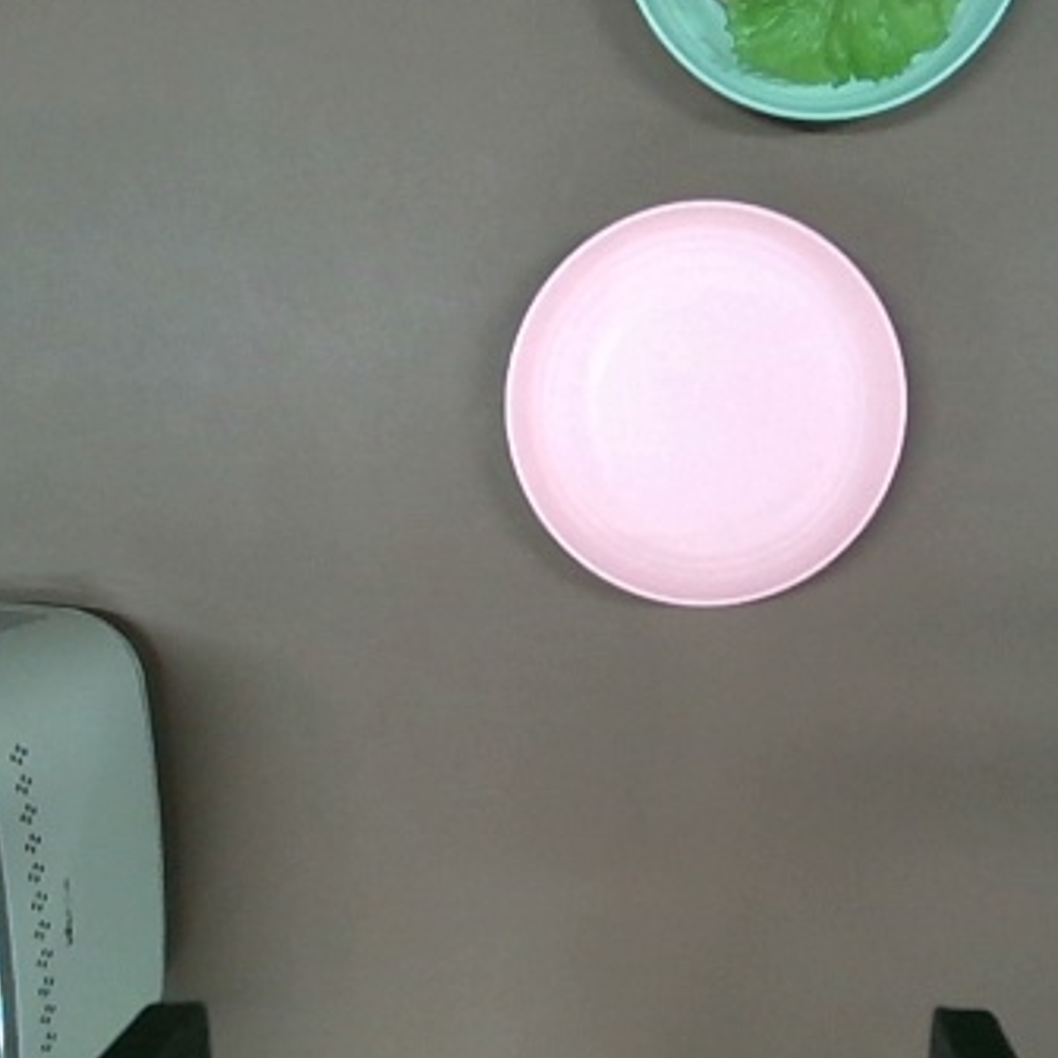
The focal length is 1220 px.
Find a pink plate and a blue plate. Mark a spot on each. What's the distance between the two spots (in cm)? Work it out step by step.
Pink plate: at (710, 395), depth ≈ 63.1 cm
Blue plate: at (675, 1), depth ≈ 59.2 cm
Difference in the image plane ≈ 18.6 cm
Depth difference = 63.1 - 59.2 = 3.9 cm
Straight-line distance = sqrt(difference in the image plane^2 + depth difference^2) = sqrt(18.6^2 + 3.9^2) = 19.0 cm
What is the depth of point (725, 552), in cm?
64.1
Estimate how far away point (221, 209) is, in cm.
62.3
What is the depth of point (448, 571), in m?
0.652
